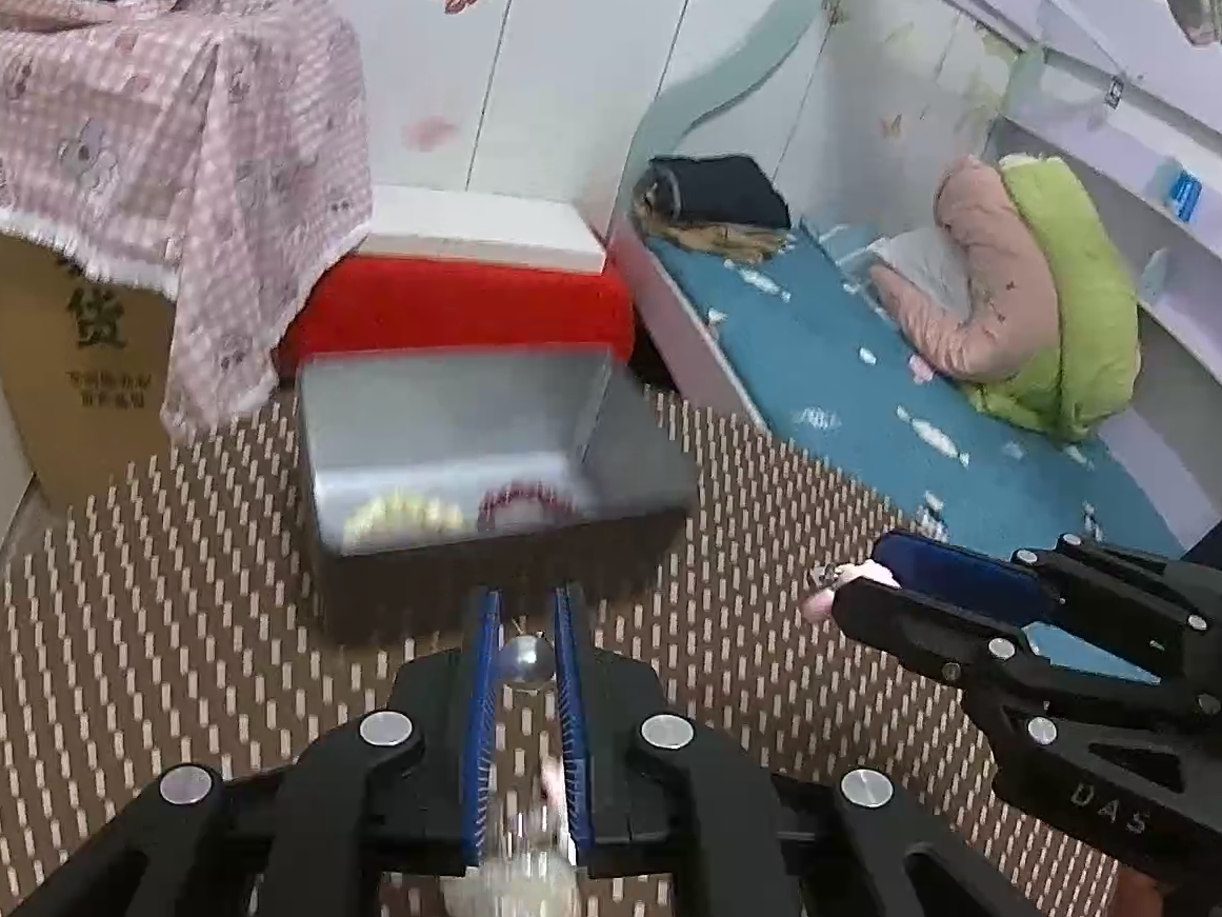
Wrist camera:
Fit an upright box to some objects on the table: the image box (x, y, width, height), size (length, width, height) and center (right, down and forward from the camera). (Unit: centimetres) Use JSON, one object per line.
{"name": "gray open box", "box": [298, 350, 399, 291], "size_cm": [14.8, 10.1, 6.8], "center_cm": [-5.3, 1.5, 26.5]}

